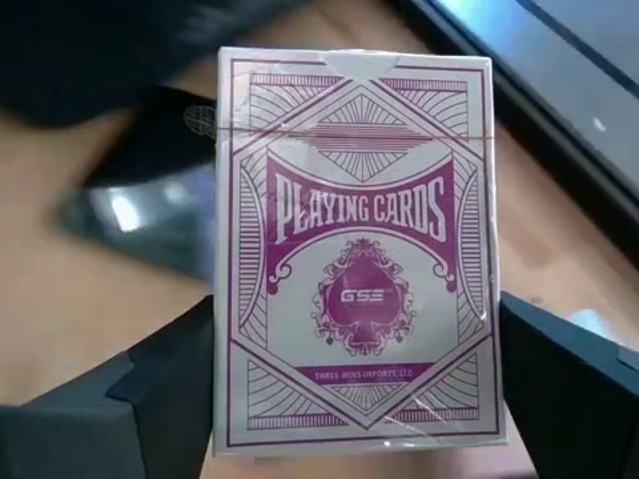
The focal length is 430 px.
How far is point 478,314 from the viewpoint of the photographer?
0.305ft

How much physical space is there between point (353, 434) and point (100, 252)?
0.544ft

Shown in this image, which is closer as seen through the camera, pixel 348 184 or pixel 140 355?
pixel 140 355

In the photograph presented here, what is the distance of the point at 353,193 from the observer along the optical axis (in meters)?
0.094

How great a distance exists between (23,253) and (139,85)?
0.115m

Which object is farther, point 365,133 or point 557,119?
point 557,119

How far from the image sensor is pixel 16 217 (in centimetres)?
21.1

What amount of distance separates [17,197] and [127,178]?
0.179 ft

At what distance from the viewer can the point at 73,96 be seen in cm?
24.1

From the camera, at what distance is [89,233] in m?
0.209

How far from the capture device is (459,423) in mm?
89

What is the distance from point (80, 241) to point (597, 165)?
0.885 ft

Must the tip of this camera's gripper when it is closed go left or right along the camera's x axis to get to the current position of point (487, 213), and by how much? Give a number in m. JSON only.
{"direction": "right", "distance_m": 0.027}

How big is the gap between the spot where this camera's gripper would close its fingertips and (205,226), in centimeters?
12.8

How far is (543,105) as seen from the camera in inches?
9.98

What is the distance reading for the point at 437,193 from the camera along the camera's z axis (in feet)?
0.314

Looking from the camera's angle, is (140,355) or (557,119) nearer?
(140,355)

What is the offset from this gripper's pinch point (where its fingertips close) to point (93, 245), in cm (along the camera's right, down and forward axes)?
(-11.9, -1.6, 9.8)

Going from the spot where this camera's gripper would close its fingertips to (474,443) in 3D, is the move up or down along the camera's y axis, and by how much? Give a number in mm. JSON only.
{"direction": "down", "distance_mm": 24}

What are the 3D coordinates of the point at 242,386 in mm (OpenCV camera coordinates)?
(-15, 30, 87)

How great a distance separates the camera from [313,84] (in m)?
0.097

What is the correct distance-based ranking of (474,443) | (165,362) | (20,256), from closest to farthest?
(165,362), (474,443), (20,256)

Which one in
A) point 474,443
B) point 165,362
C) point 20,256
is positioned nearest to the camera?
point 165,362

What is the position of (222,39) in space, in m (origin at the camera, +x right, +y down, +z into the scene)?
(-0.061, -0.126, 0.271)

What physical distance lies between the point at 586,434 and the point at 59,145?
264mm

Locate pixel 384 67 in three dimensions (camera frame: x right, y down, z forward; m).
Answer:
(0.015, -0.039, 0.098)

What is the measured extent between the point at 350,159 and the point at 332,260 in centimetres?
2.3
